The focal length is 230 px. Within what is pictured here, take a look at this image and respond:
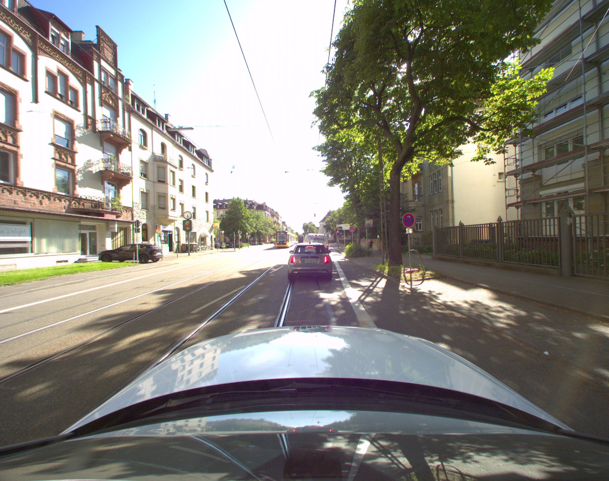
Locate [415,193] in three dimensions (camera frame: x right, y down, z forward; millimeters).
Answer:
(14718, -6123, 31248)

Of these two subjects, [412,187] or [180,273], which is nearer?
[180,273]

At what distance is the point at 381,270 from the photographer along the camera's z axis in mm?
10764

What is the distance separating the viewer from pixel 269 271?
11.6 metres

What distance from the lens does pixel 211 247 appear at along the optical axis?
141 feet

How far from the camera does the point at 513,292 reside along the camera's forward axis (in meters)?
5.93

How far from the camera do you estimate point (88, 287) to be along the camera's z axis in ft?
28.5

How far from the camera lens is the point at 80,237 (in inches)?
704

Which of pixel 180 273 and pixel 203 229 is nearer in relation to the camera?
pixel 180 273

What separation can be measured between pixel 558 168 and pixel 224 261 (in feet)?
74.0

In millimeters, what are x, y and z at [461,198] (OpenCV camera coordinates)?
(15042, -3904, 22399)

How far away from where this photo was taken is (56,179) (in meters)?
16.4

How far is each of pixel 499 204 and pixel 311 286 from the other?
24.3m

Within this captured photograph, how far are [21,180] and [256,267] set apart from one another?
15849mm

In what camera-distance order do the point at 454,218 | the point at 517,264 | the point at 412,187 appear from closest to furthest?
the point at 517,264
the point at 454,218
the point at 412,187

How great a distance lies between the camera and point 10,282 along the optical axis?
9.11m

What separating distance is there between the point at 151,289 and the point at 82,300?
1636 mm

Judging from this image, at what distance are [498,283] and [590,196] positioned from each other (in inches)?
399

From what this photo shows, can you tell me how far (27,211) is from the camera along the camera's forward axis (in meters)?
13.8

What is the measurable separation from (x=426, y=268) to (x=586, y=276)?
458cm

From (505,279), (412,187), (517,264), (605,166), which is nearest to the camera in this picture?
(505,279)

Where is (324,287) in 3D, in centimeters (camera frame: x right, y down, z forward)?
(50, 158, 751)
